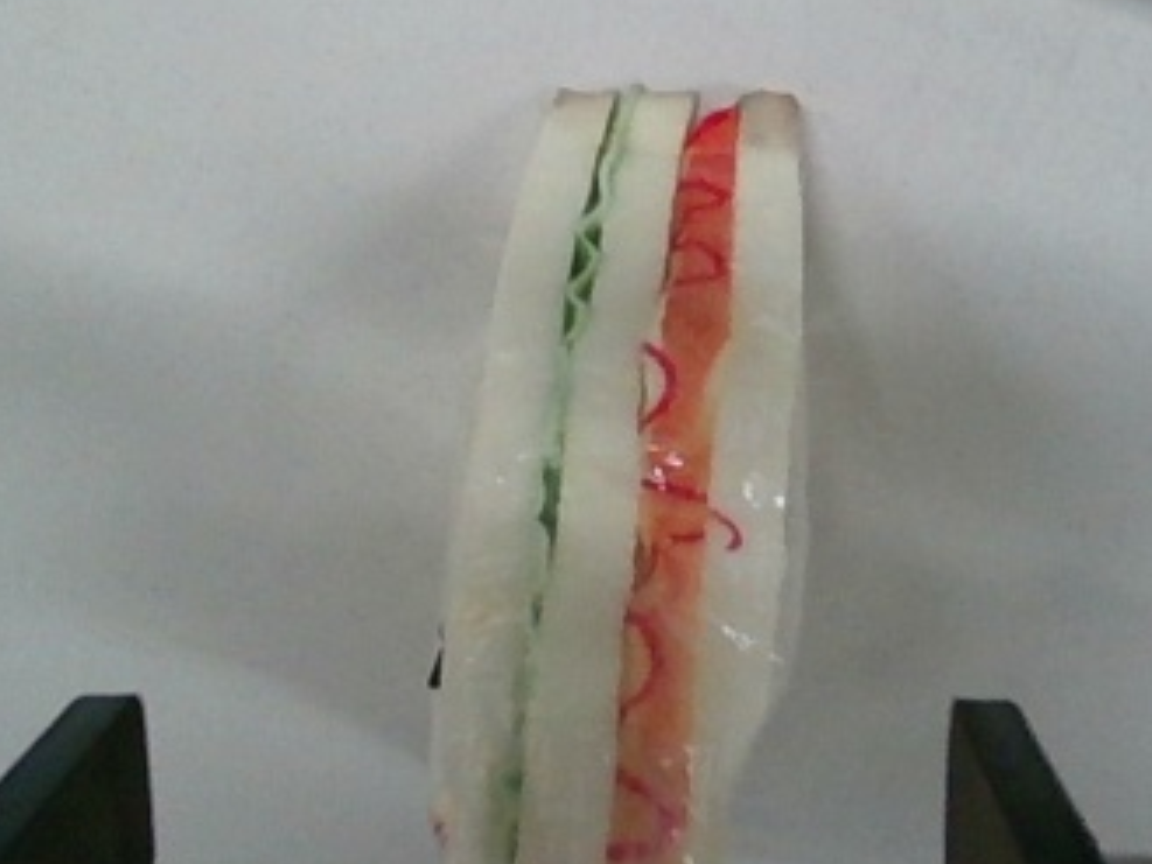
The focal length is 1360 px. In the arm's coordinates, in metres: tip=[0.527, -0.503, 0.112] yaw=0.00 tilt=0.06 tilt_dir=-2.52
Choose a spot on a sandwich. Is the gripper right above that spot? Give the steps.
Sandwich: pixel (621, 550)
Spot straight below the gripper: (574, 655)
Error right in the image ≈ 0.006 m
Error up in the image ≈ 0.012 m
Image right, in the arm's axes = (cos(yaw), sin(yaw)) = (cos(0.00), sin(0.00)) = (1.000, 0.000)
Image up, in the arm's axes = (-sin(yaw), cos(yaw)) = (0.000, 1.000)
Move = error right · image right + error up · image up = 0.006 · (1.000, 0.000) + 0.012 · (0.000, 1.000) = (0.006, 0.012) m
Goal = tip + move = (0.527, -0.503) + (0.006, 0.012) = (0.533, -0.491) m
Length of the move = √(0.006² + 0.012²) = 0.013 m
Lined up (within 0.02 m)? 0.013 < 0.02, so yes
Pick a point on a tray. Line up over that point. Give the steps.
Tray: pixel (54, 131)
Spot straight below the gripper: (574, 655)
Error right in the image ≈ -0.110 m
Error up in the image ≈ 0.062 m
Image right, in the arm's axes = (cos(yaw), sin(yaw)) = (cos(0.00), sin(0.00)) = (1.000, 0.000)
Image up, in the arm's axes = (-sin(yaw), cos(yaw)) = (0.000, 1.000)
Move = error right · image right + error up · image up = -0.110 · (1.000, 0.000) + 0.062 · (0.000, 1.000) = (-0.110, 0.062) m
Goal = tip + move = (0.527, -0.503) + (-0.110, 0.062) = (0.417, -0.441) m
Length of the move = √((-0.110)² + 0.062²) = 0.126 m
Lined up before moving (within 0.02 m)? 0.126 ≥ 0.02, so no
